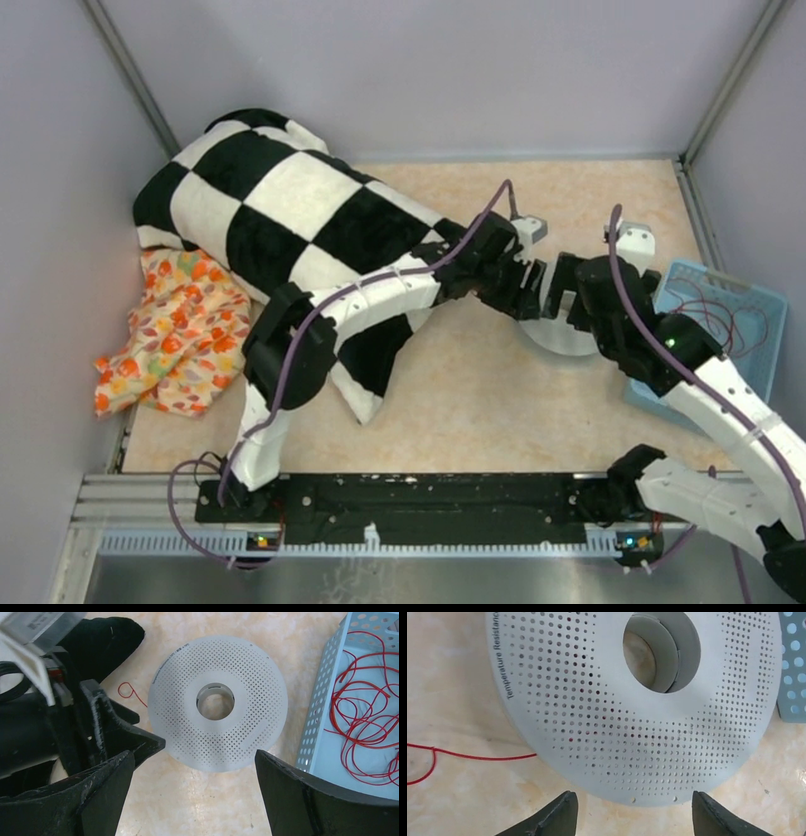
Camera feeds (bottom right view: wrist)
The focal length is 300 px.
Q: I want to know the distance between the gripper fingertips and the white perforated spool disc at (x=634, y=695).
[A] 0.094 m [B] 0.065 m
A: [B] 0.065 m
